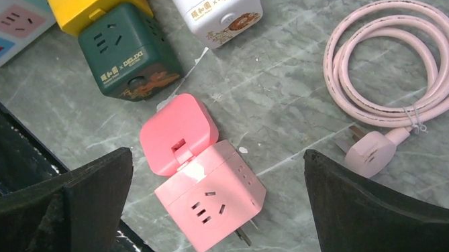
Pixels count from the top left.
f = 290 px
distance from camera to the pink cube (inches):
8.2
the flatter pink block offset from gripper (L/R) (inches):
left by 1.4
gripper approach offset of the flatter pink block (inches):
2.6
